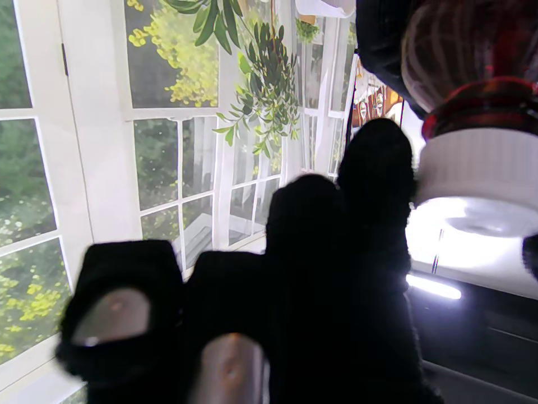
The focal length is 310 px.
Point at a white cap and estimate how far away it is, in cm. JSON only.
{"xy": [488, 174], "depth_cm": 9.1}
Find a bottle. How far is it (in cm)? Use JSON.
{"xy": [505, 58], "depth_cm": 9.8}
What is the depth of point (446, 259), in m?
3.168
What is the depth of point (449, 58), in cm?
10.7
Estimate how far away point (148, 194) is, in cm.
56.0
